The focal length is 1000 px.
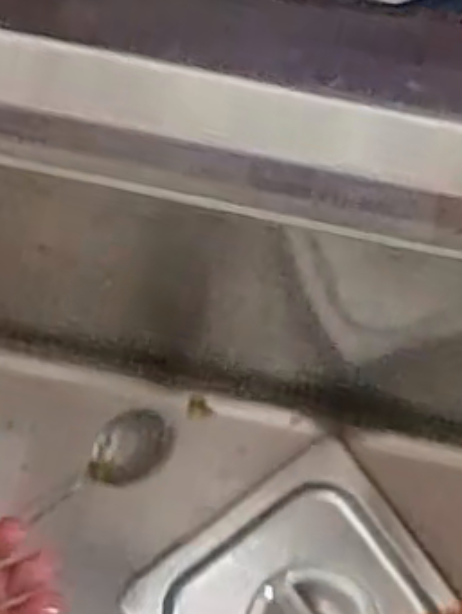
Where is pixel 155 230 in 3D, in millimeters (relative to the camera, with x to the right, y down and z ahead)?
(-52, -53, 708)

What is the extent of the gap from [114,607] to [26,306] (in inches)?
8.08

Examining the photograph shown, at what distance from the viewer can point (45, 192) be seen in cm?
71.3

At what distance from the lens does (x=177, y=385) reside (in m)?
0.651

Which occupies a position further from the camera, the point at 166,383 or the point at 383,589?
the point at 166,383

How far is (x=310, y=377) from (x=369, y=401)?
0.138ft

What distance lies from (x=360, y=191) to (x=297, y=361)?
0.959 ft

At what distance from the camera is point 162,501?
63.1 centimetres

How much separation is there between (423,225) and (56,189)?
16.03 inches

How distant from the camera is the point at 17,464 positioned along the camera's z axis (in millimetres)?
642

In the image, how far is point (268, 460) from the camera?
626 millimetres

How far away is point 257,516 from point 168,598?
69mm

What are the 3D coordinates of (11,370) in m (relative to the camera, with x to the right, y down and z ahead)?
(-0.140, 0.041, 0.664)

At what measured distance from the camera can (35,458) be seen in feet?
2.108

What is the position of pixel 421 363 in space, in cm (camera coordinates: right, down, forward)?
(12.8, 3.8, 66.4)

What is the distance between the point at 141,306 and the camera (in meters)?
0.684

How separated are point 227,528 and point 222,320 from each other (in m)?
0.145

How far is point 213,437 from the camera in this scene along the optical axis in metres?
0.633

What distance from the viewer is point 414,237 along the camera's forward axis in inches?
14.15

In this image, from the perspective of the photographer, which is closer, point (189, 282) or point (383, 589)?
point (383, 589)
